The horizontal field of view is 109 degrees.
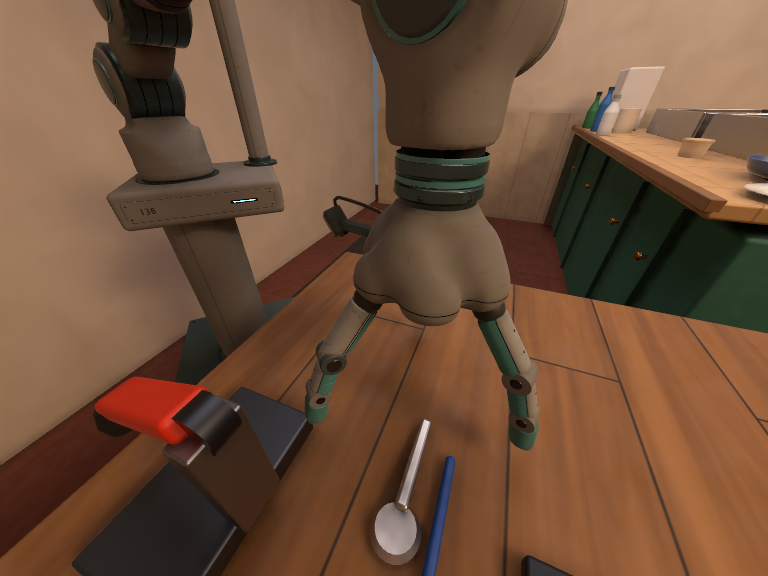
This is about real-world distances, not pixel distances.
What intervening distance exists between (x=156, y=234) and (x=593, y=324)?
1635mm

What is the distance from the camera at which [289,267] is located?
6.855 ft

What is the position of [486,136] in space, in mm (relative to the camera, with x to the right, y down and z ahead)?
(55, -82, 148)

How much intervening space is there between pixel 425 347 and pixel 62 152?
55.37 inches

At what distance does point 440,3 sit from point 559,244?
2479 mm

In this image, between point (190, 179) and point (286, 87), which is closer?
point (190, 179)

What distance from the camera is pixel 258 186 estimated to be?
0.629 m

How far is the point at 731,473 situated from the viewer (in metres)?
0.247

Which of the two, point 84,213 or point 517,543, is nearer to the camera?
point 517,543

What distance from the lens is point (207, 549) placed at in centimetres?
18.8

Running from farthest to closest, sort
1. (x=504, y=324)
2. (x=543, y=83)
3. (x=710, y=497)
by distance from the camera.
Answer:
1. (x=543, y=83)
2. (x=710, y=497)
3. (x=504, y=324)

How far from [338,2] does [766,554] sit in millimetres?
3056

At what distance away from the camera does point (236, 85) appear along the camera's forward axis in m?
0.663

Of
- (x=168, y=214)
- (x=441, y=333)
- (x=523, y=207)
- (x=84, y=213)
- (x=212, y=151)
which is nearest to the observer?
(x=441, y=333)

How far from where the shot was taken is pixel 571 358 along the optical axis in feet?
1.167

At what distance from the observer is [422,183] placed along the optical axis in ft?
0.528

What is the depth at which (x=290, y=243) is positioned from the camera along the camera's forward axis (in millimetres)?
2141

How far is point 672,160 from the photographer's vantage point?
988 millimetres

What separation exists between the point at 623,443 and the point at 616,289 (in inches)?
44.41

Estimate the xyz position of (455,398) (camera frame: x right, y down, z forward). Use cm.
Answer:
(8.0, 12.4, 30.9)

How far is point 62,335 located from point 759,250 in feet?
6.957

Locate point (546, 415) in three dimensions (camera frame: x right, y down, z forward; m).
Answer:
(0.173, 0.136, 0.292)
